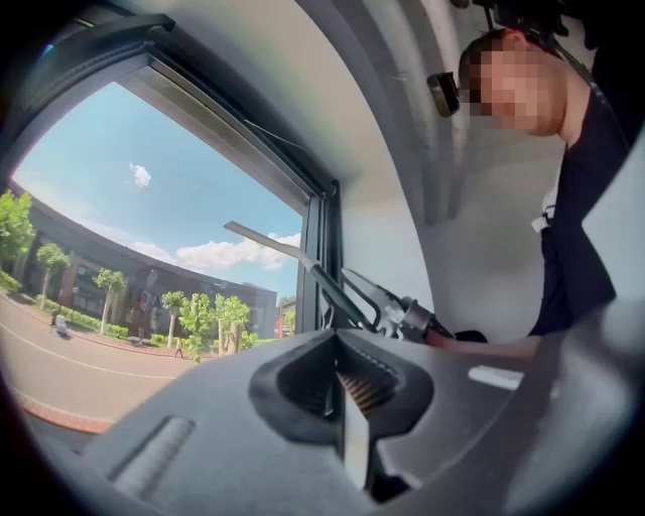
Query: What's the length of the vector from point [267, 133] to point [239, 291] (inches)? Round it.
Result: ~17 inches
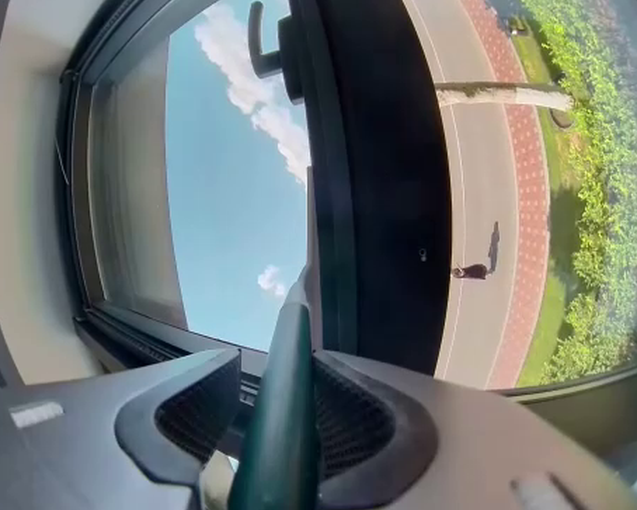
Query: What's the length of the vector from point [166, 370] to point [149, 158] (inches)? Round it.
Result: ~23 inches
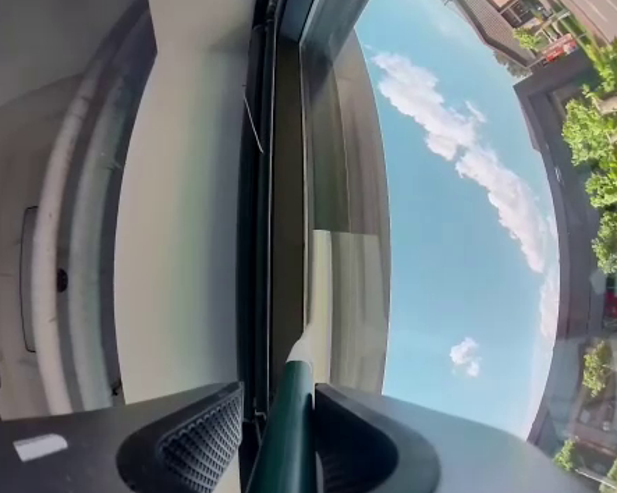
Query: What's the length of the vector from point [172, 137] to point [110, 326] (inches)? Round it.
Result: ~21 inches
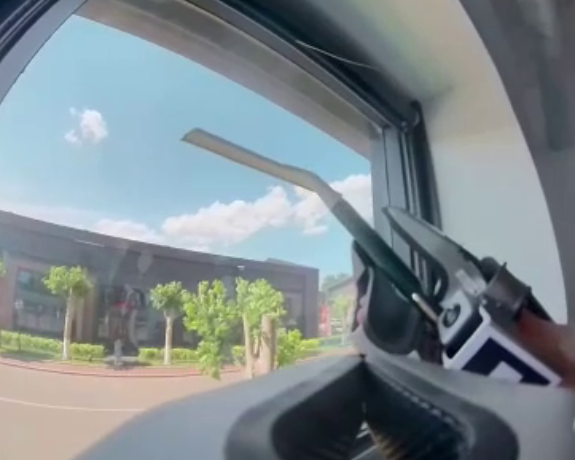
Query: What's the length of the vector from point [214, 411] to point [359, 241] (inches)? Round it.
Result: ~7 inches
